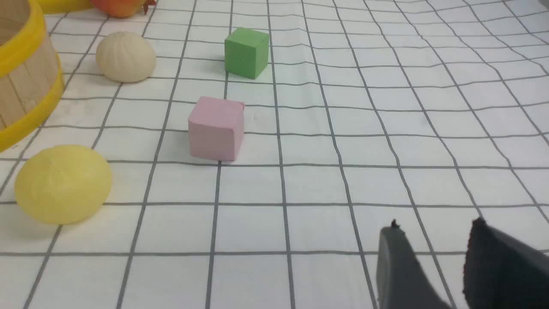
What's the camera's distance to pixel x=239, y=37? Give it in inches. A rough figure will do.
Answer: Around 15 in.
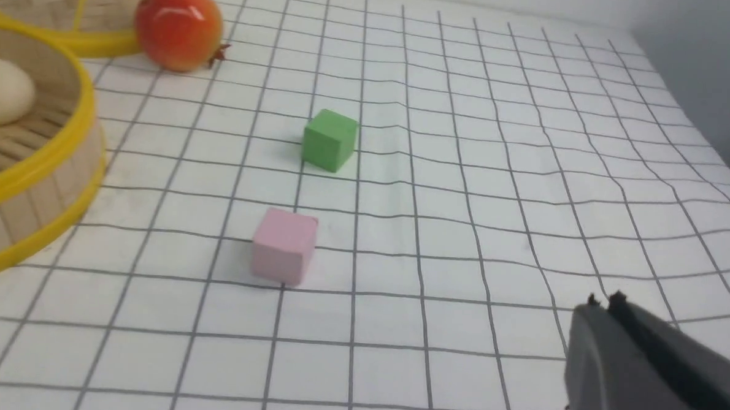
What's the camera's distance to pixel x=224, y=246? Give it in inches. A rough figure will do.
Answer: Around 15 in.
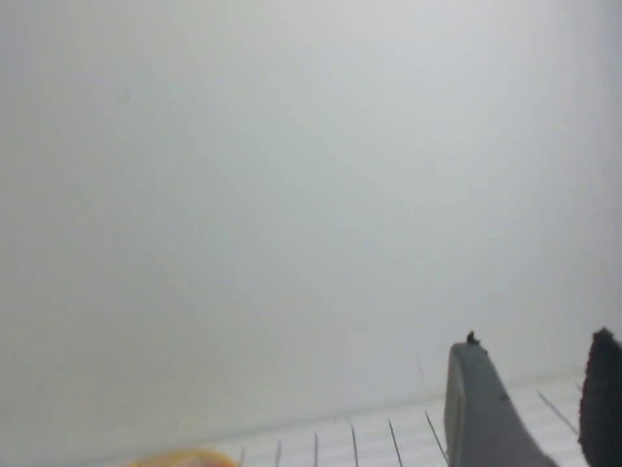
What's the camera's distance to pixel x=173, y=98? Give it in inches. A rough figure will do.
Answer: Around 25 in.
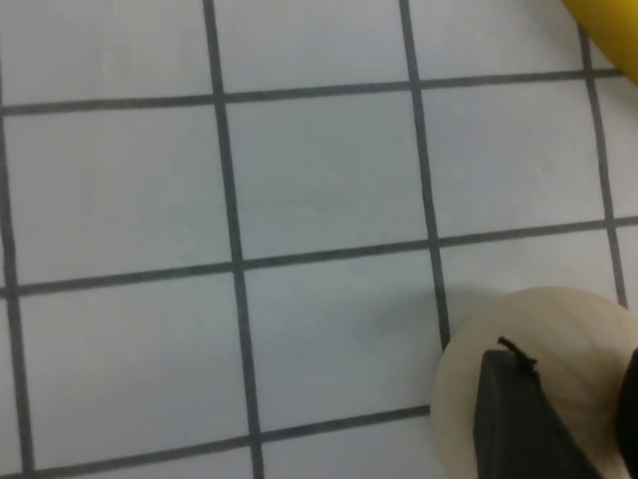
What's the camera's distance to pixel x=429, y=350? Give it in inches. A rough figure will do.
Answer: Around 6 in.
